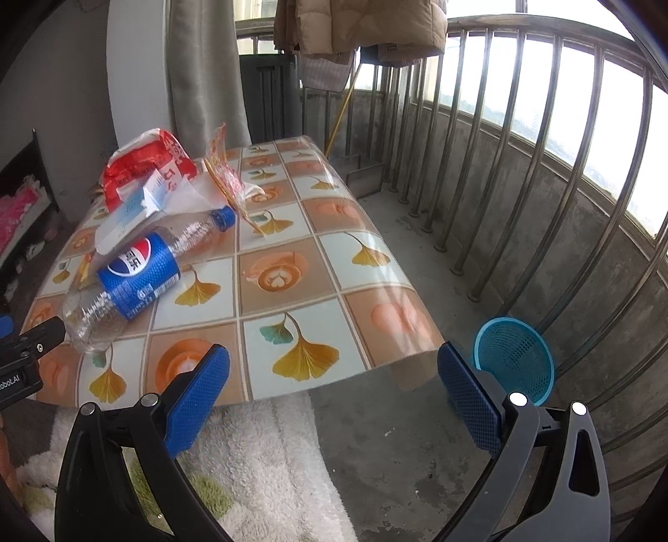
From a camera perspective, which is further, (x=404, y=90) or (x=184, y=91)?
(x=404, y=90)

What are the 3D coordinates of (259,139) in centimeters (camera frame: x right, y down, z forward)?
(-30.5, -57.8, 95.3)

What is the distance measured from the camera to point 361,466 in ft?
1.598

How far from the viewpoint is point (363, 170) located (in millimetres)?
1295

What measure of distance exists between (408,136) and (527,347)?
121.1cm

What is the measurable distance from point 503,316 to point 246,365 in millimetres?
836

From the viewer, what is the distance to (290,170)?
1.594ft

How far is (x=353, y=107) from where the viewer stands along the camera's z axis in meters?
1.440

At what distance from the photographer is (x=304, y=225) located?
1.086ft

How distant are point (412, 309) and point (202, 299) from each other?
21.0cm

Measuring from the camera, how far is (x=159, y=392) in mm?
162

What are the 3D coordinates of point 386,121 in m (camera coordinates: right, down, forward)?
(0.351, -0.991, 1.420)

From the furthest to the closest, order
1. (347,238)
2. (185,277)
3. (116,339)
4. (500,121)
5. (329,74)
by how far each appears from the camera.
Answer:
(329,74)
(500,121)
(347,238)
(185,277)
(116,339)

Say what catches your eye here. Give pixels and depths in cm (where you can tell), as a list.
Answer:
- patterned table (317, 275): 26.3 cm
- clear wrapper (228, 183)
- metal railing (535, 166): 50.4 cm
- blue mesh basket (514, 358)
- empty Pepsi bottle (134, 279): 18.8 cm

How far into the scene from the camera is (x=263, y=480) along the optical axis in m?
0.170

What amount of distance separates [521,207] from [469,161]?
0.296 m

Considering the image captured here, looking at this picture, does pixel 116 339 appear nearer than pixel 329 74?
Yes

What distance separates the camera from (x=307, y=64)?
41.21 inches
